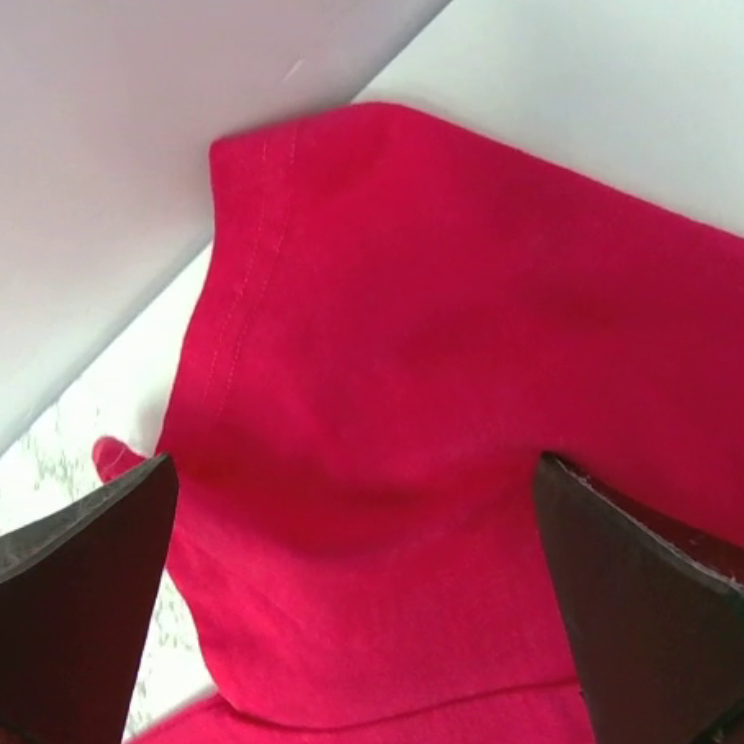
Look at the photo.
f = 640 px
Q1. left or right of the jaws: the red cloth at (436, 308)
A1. Right

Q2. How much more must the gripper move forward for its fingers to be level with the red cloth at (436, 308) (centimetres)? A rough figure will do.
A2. Around 4 centimetres

